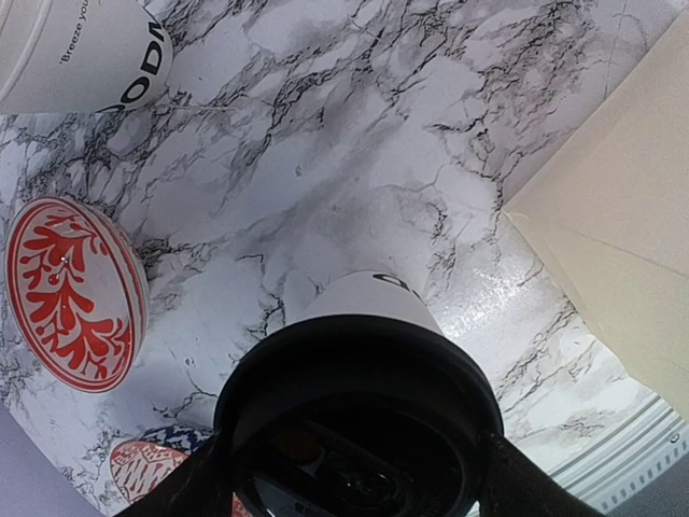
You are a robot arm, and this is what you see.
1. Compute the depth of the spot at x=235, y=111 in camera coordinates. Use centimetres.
18.1 cm
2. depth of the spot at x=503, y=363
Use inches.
8.0 in
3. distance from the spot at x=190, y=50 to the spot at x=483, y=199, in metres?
0.189 m
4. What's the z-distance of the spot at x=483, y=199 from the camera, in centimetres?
18.2 cm
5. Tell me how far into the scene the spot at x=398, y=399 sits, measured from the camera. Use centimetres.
7.2 cm
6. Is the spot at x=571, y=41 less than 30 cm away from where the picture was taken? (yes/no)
yes
